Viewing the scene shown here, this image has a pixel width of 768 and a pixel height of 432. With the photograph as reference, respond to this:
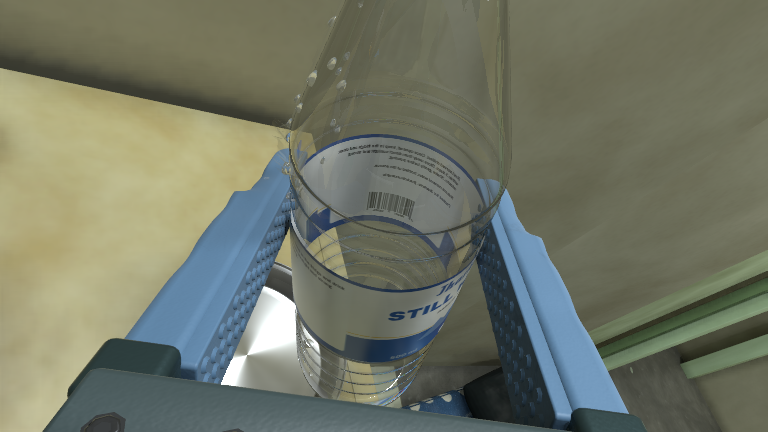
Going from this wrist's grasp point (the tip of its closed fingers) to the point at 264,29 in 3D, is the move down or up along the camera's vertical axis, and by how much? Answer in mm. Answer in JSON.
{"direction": "up", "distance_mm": 125}

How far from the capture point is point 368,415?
6.0 centimetres

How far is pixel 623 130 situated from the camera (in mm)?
591

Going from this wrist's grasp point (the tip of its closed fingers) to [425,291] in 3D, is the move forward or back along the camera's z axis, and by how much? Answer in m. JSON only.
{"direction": "back", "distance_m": 0.042}

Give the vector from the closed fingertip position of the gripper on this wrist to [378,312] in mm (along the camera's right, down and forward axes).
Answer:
(-4, 40, -37)

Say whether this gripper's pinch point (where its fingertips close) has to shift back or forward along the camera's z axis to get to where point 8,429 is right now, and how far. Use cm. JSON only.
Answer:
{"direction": "forward", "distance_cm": 2.7}

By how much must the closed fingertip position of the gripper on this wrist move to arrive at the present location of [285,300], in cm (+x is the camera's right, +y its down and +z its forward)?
(-6.5, 6.6, 12.2)

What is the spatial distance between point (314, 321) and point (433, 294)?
0.046 metres

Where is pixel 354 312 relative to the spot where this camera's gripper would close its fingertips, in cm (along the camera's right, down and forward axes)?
(-1.1, 4.0, -3.4)

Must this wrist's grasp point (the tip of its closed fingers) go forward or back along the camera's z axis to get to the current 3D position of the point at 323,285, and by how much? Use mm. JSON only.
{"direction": "back", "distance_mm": 37}

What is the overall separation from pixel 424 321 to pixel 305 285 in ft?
0.129

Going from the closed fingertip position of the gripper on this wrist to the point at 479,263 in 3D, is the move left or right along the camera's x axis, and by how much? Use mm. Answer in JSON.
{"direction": "right", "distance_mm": 28}

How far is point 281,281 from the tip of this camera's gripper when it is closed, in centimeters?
14.6

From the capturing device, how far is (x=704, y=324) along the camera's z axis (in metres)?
1.458

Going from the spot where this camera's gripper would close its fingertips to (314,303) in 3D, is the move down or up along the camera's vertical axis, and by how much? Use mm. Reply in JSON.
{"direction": "down", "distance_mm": 40}

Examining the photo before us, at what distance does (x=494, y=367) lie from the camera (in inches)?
66.39

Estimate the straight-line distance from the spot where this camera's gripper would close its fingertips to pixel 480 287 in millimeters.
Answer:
879

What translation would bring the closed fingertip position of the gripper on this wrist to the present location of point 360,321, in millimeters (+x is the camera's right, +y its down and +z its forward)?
(-9, 44, -31)

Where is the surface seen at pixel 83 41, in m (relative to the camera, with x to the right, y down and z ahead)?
(-0.202, -0.117, 0.302)

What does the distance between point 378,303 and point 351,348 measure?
33 mm
